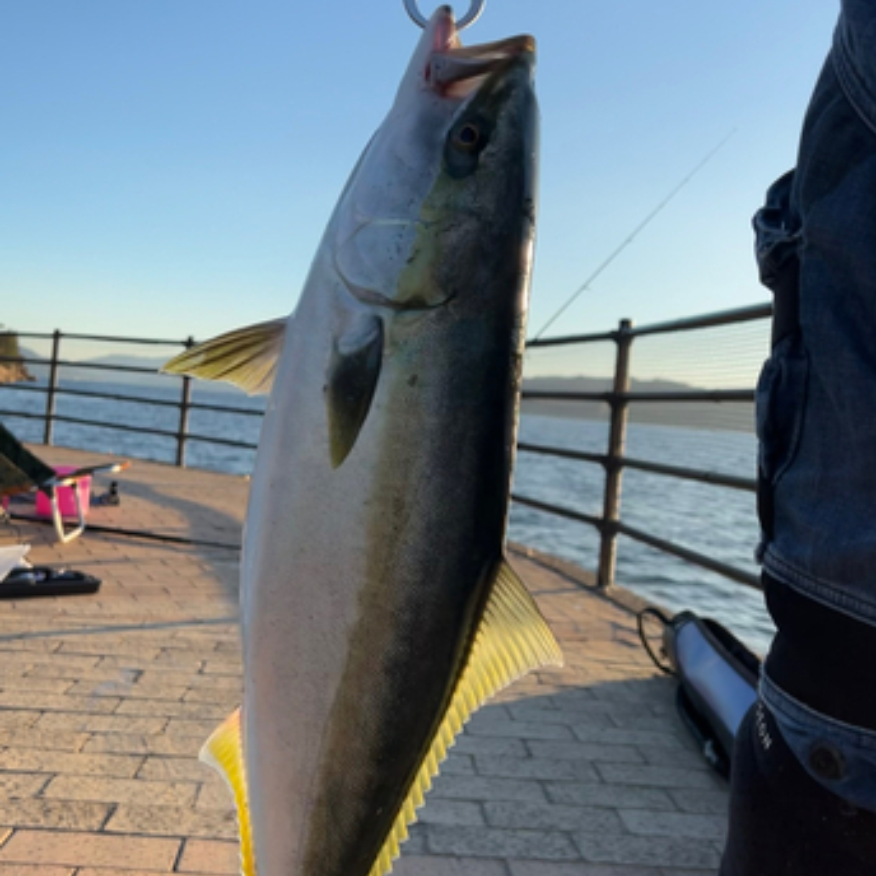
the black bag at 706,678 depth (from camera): 3.04 metres
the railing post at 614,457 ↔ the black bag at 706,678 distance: 1.71 metres
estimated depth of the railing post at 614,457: 4.70 metres
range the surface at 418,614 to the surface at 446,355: 0.31 metres
